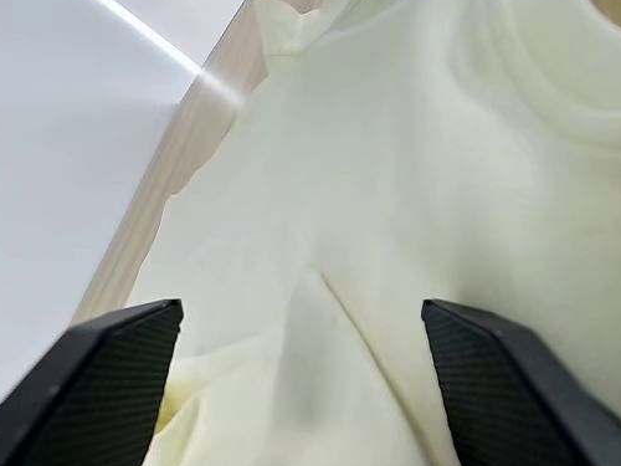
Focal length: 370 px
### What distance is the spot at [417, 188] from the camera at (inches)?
5.4 inches.

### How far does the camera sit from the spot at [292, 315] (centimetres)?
15.6 centimetres.

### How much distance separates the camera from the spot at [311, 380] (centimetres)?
13.3 centimetres.

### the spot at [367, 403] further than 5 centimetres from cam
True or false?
True.

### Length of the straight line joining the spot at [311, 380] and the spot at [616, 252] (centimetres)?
9.7 centimetres.

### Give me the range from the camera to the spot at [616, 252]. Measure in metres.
0.093 metres.

